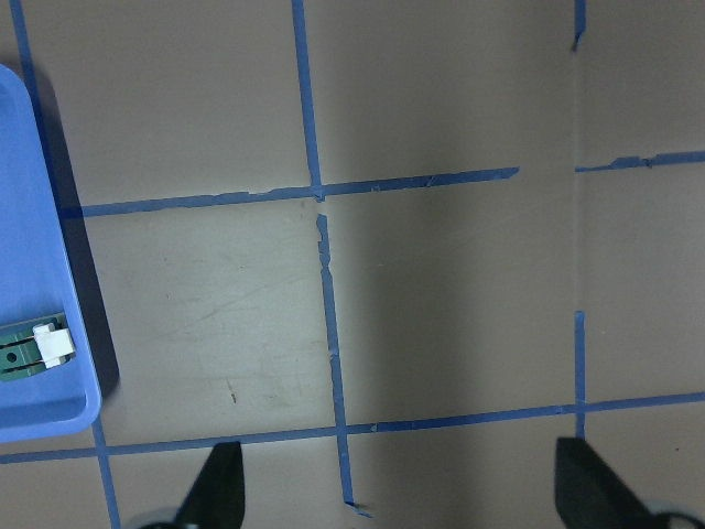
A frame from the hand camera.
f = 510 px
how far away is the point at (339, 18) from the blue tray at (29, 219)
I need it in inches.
13.2 in
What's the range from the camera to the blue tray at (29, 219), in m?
0.467 m
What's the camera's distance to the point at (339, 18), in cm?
44.1 cm
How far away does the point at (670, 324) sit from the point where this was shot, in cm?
50.1 cm
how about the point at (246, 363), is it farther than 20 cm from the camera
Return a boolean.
True
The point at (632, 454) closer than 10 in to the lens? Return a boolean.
False
